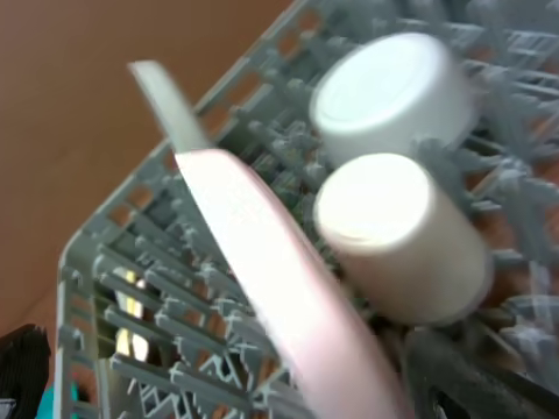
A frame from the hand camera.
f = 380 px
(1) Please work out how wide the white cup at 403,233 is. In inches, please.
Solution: 2.4 inches.
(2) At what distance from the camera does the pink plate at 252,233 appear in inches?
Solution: 6.8 inches.
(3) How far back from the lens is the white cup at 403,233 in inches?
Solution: 6.5 inches.
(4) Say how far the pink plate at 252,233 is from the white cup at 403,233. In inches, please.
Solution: 2.6 inches.
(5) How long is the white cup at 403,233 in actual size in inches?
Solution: 4.0 inches.
